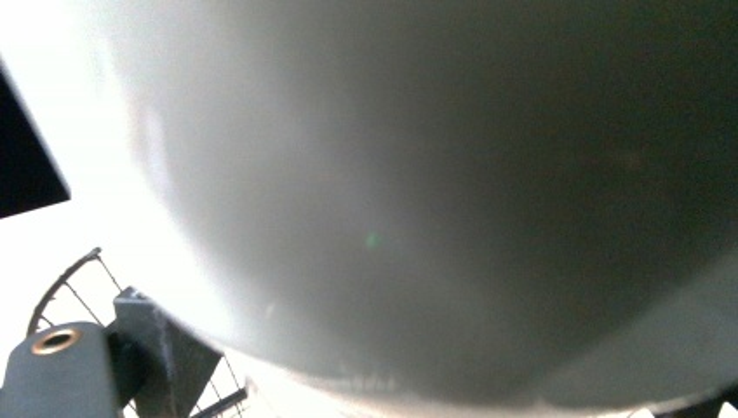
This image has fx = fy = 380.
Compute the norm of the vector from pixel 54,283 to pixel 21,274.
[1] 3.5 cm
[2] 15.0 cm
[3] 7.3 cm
[1] 3.5 cm
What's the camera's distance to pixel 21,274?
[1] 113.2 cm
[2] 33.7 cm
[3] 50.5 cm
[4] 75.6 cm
[2] 33.7 cm
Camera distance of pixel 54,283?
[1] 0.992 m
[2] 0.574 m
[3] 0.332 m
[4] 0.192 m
[3] 0.332 m
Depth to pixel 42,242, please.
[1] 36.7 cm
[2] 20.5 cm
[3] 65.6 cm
[1] 36.7 cm
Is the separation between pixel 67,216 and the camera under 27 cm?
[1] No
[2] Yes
[1] No
